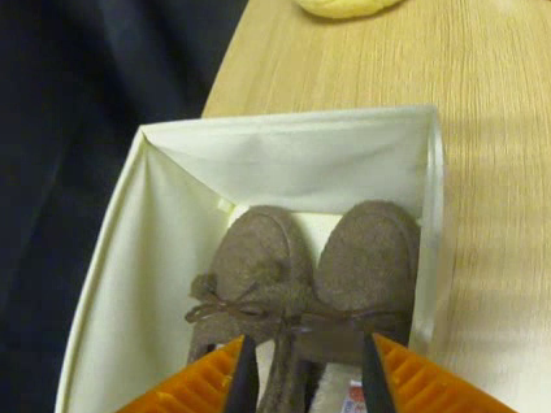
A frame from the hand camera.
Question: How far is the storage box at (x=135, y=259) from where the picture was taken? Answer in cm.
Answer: Around 28.3 centimetres.

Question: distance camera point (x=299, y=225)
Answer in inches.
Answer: It's about 13.5 inches away.

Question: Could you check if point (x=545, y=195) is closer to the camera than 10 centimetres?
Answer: no

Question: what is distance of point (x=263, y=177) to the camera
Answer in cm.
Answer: I'd say 30.9 centimetres.

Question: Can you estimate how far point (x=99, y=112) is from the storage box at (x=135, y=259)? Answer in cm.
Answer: About 63.8 centimetres, straight-line.

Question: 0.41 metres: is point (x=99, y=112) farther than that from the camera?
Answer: yes

